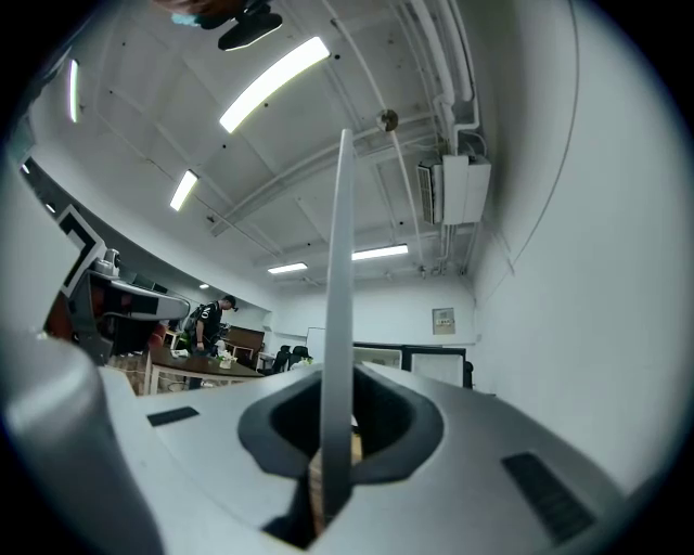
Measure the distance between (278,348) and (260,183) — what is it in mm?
4485

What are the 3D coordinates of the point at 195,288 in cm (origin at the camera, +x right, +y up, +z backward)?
(-602.2, -41.9, -507.5)

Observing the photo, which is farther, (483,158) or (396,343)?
(396,343)

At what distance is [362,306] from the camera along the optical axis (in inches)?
161.14

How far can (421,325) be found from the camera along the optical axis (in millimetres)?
3261

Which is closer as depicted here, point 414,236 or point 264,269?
point 414,236

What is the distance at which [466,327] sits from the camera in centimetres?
281.5

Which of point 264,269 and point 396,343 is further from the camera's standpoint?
point 264,269

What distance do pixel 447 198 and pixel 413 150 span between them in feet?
2.298

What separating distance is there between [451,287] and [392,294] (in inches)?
54.38

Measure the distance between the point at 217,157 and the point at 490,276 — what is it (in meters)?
4.874

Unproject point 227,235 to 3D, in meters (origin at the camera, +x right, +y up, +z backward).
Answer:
(-3.334, 1.171, -3.835)

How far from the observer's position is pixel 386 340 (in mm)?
3476

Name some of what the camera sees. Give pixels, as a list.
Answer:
- shelf (338, 271)

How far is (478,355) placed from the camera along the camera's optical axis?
2.492 meters

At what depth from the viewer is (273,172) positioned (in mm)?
2142

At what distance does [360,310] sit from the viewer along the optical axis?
13.337 ft

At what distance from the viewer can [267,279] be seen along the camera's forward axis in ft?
17.174
